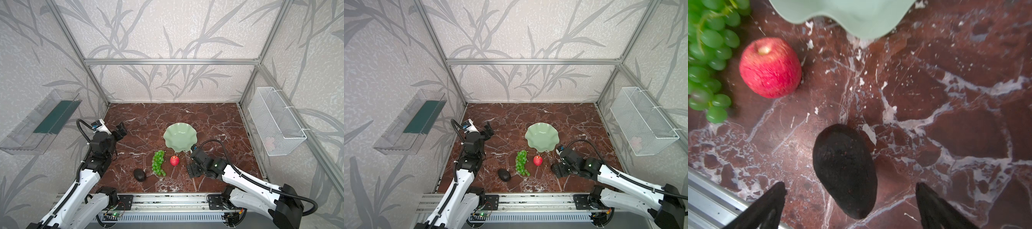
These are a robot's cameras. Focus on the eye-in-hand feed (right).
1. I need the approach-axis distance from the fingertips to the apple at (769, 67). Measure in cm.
6.8 centimetres
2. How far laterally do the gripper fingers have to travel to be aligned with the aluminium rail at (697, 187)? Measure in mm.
Left by 217 millimetres
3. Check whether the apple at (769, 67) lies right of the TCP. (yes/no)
No
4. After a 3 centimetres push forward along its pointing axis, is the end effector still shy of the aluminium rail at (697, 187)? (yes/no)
Yes
